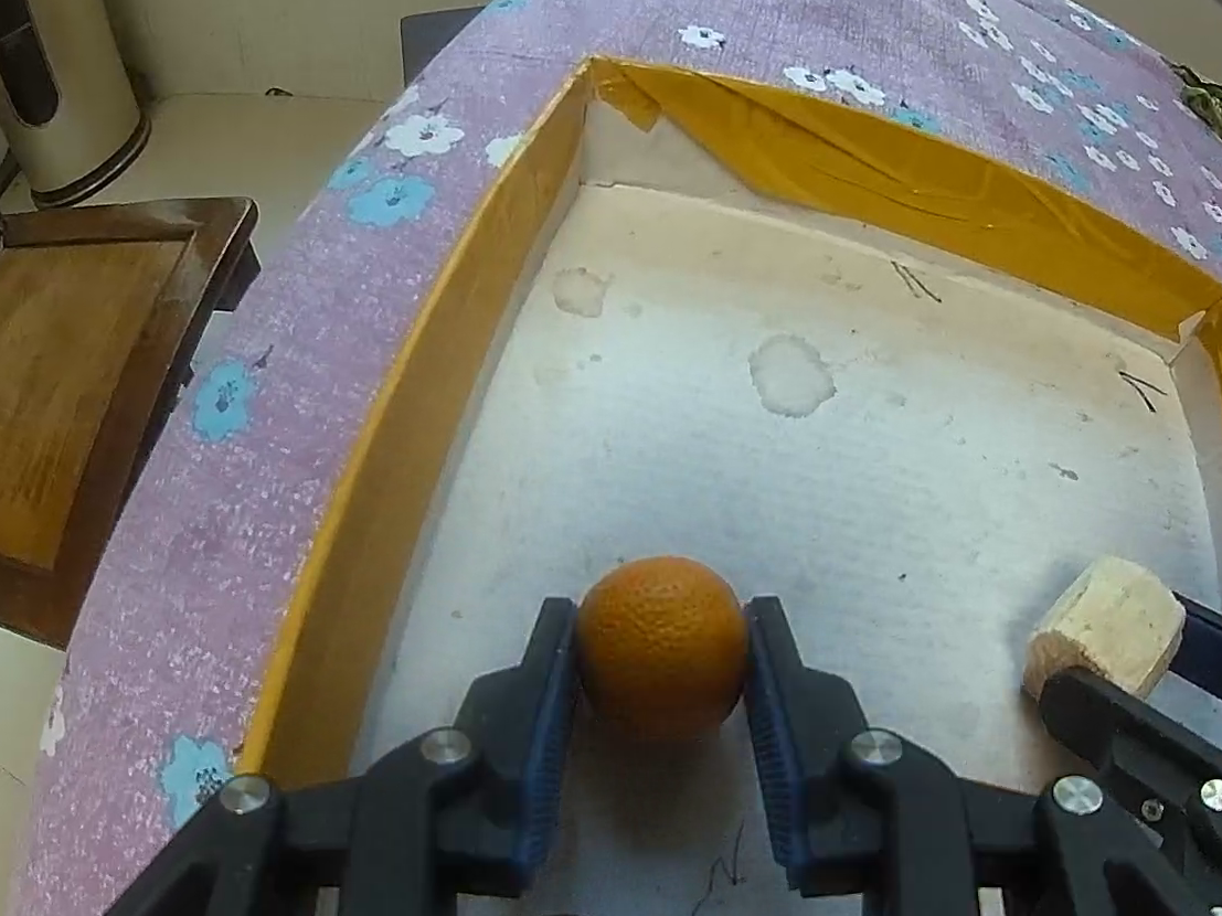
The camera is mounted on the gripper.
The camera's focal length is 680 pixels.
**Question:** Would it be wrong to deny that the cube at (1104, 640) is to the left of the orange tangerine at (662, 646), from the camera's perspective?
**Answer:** no

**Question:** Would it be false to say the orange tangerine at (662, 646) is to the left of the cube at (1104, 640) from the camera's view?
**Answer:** no

